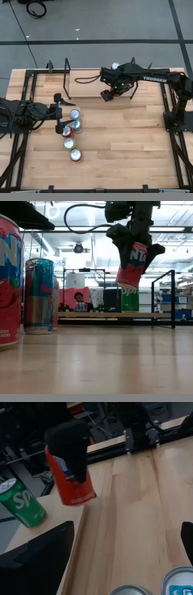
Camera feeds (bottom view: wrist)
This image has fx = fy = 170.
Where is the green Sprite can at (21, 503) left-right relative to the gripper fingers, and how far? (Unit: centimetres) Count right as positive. -22.2
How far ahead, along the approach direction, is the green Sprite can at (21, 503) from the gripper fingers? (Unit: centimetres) 27.2
